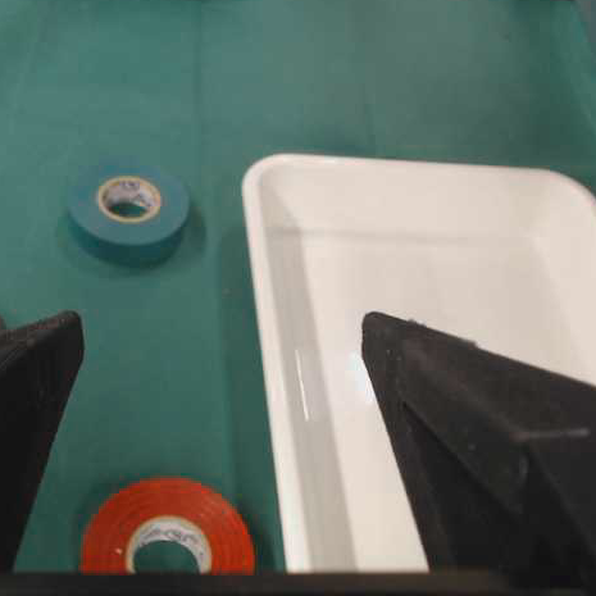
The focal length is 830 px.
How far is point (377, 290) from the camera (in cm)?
48.3
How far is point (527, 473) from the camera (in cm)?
8.6
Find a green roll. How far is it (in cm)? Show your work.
Position in the image: (127, 208)
Opposite edges: (68, 204), (183, 224)
Span in the image = sqrt((183 - 68)**2 + (224 - 204)**2) = 117 px
Physical span ~ 6.5 cm
Depth = focal length * physical span / span in the image = 830 * 6.5 / 117 = 46.1 cm
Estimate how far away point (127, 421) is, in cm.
40.5
